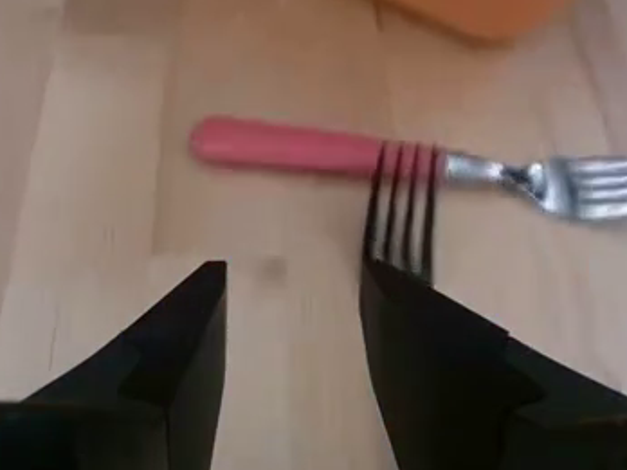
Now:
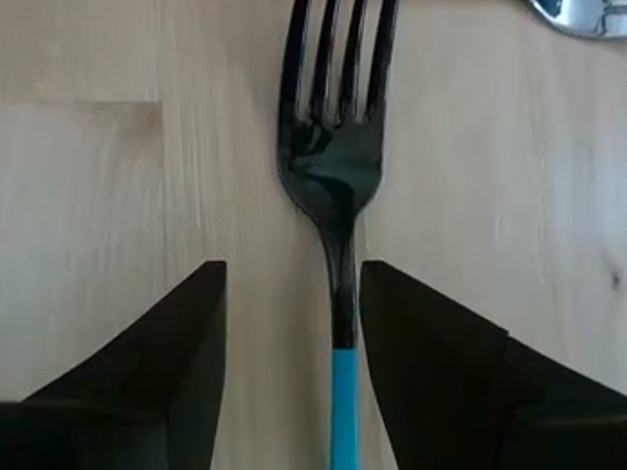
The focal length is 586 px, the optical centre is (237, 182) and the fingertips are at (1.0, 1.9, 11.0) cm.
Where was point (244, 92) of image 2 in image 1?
[337, 255]
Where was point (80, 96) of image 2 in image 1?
[234, 254]
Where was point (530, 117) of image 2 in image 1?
[539, 275]
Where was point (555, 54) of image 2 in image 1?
[553, 234]
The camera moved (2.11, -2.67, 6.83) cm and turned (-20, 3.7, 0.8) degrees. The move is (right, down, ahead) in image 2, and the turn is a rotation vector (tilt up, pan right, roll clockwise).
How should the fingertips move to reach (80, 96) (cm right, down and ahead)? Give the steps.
Match in image 1: (234, 254)
Lens distortion: small
With the camera's turn undone = (234, 254) rotated by (20, -3.7, -0.8) degrees = (195, 47)
Parallax in x = 195 − 80 = 115 px
Pixels from centre = 195 − 237 = -42 px
Depth = (focal length × move right − pixels from centre × move ahead) ÷ parallax = (586 × 2.11 − (-42) × 6.83) ÷ 115 = (1236.46 − (-286.86)) ÷ 115 = 1523.32 ÷ 115 = 13.2 cm
Right of the camera = (x − centre x) × depth ÷ focal length = (80 − 237) × 13.2 ÷ 586 = -3.5 cm
Down from the camera = (y − centre y) × depth ÷ focal length = (96 − 182) × 13.2 ÷ 586 = -1.9 cm
Offset = (right, down, depth) − fingertips = (-3.5, -1.9, 13.2) − (1.0, 1.9, 11.0) = (-4.5, -3.8, 2.2) cm
Would the fingertips close on that exact spot? no
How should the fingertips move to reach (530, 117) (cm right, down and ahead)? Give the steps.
Match in image 1: (539, 275)
Lens distortion: small
With the camera's turn undone = (539, 275) rotated by (20, -3.7, -0.8) degrees = (494, 65)
Parallax in y = 65 − 117 = -52 px
Pixels from centre = 65 − 182 = -117 px
Depth = (focal length × move down − pixels from centre × move ahead) ÷ parallax = (586 × (-2.67) − (-117) × 6.83) ÷ (-52) = (-1564.62 − (-799.11)) ÷ (-52) = -765.51 ÷ (-52) = 14.7 cm
Right of the camera = (x − centre x) × depth ÷ focal length = (530 − 237) × 14.7 ÷ 586 = 7.3 cm
Down from the camera = (y − centre y) × depth ÷ focal length = (117 − 182) × 14.7 ÷ 586 = -1.6 cm
Offset = (right, down, depth) − fingertips = (7.3, -1.6, 14.7) − (1.0, 1.9, 11.0) = (6.3, -3.5, 3.7) cm
Would the fingertips close on that exact spot? no
